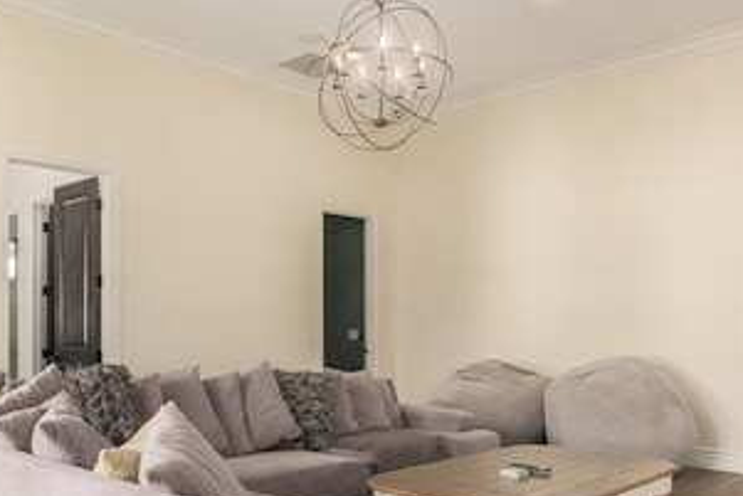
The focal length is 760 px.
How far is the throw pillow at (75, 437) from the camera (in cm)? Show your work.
Edges: (33, 428), (110, 446)
Physical size: about 25.7 cm
Size in pixels = sqrt((110 - 33)^2 + (446 - 428)^2) = 79 px
Depth = focal length * physical size / size in pixels = 760 * 25.7 / 79 = 247.2 cm
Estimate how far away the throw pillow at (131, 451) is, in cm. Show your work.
Edges: (166, 403), (131, 482)
Physical size: about 25.0 cm
Size in pixels = sqrt((166 - 131)^2 + (482 - 403)^2) = 86 px
Depth = focal length * physical size / size in pixels = 760 * 25.0 / 86 = 220.9 cm
